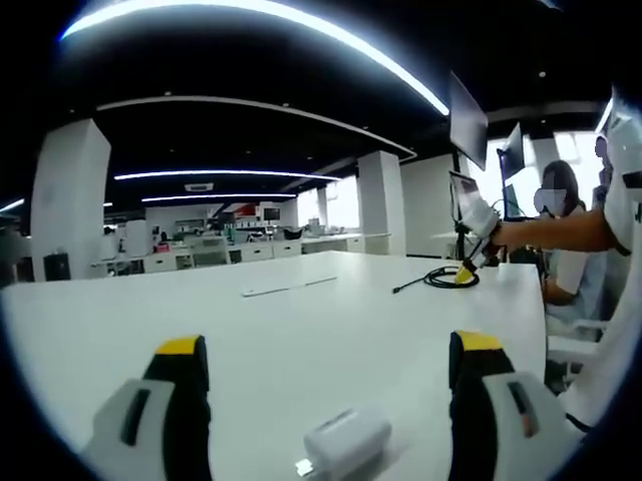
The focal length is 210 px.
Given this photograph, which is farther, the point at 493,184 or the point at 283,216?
the point at 283,216

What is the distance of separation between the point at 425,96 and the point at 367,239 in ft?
9.278

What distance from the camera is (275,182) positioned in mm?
6057

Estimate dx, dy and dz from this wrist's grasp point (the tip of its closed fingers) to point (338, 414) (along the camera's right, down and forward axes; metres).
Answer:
(0.014, 0.102, 0.012)

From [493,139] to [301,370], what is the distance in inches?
196.96

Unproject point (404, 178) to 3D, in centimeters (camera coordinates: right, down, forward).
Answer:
(218.7, -166.7, 537.5)

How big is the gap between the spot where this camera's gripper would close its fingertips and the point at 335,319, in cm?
24.5

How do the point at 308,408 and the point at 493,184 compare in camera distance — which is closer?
the point at 308,408

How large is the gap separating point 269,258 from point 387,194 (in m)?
3.055

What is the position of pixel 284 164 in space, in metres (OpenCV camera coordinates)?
(-1.042, -1.897, 5.086)

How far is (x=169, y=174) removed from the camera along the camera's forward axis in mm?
4038

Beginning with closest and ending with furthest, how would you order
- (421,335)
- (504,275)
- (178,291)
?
(421,335)
(504,275)
(178,291)

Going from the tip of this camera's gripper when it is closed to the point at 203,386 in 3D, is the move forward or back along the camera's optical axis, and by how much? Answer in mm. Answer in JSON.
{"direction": "back", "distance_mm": 60}

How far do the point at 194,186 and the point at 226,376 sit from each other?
255.88 inches

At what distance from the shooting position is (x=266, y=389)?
6.80 inches

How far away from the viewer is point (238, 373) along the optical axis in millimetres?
196

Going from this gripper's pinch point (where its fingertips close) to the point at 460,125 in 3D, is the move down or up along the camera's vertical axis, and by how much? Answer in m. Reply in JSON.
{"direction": "up", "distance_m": 0.532}

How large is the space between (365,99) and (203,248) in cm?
302.6

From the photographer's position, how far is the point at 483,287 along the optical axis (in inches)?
15.40

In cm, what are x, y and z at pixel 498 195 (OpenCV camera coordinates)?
(358.9, -90.3, 323.3)

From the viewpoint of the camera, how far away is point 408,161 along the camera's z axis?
17.070 feet

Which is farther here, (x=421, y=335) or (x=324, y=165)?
(x=324, y=165)

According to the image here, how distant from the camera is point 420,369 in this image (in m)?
0.184

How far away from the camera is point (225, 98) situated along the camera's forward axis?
210.7cm

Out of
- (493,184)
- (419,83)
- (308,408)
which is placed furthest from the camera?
(493,184)

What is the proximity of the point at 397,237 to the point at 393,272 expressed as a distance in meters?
4.170

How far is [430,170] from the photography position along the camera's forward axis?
4.682 metres
